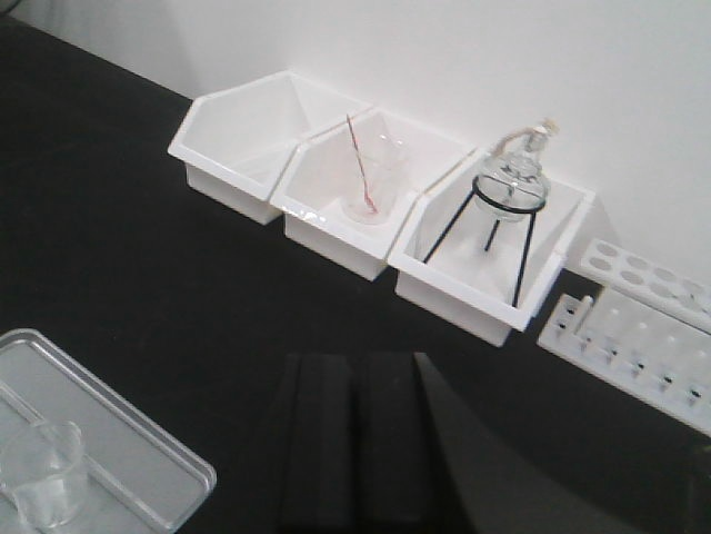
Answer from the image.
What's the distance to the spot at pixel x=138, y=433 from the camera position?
17.0 in
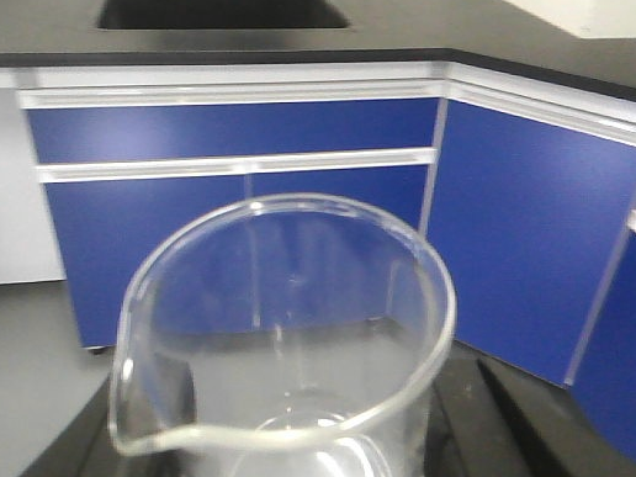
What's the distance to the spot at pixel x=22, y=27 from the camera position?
44.4 in
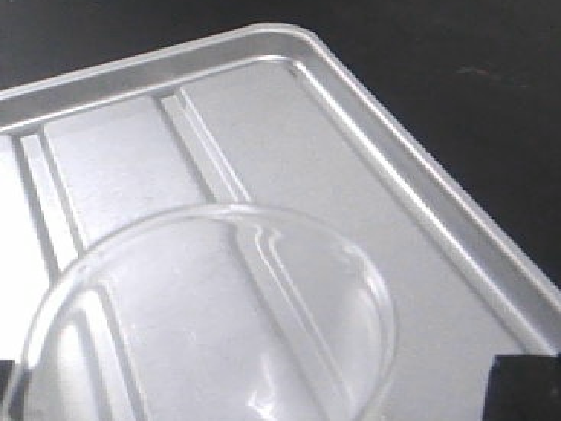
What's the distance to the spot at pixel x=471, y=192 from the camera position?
8.6 in
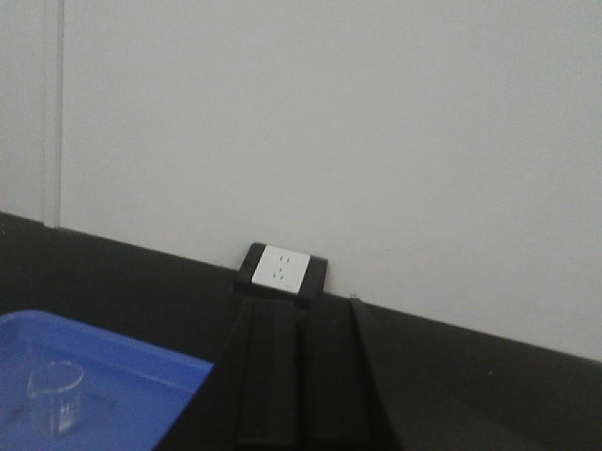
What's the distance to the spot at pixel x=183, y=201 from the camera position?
35.4 in
